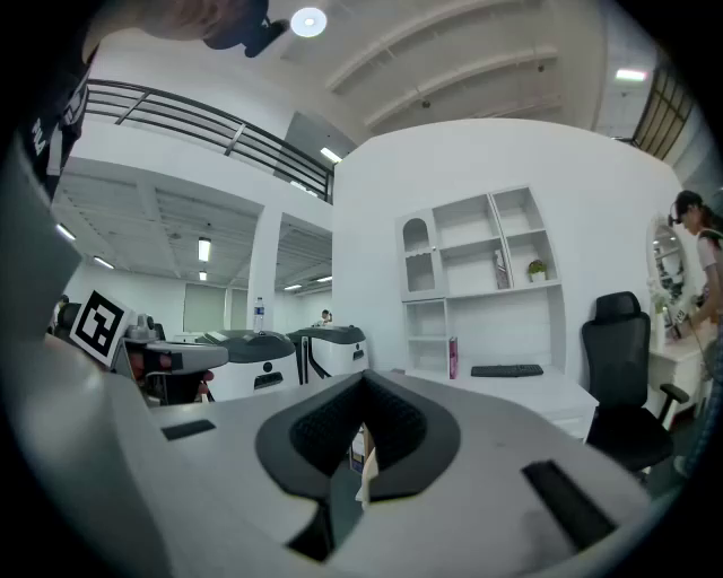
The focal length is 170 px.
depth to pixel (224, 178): 1.305 metres
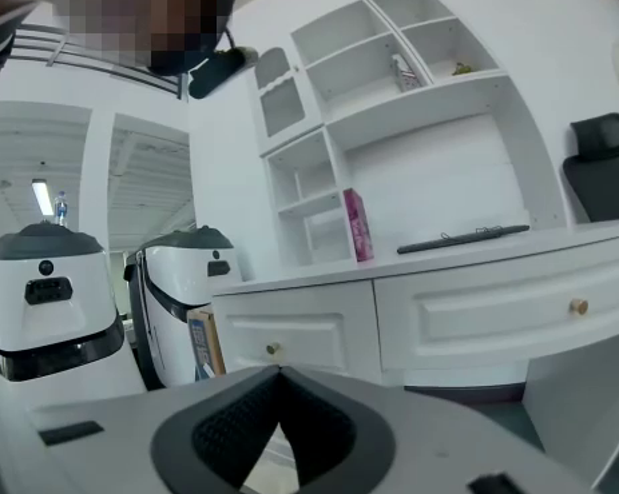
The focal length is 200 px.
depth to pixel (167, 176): 2.812 metres
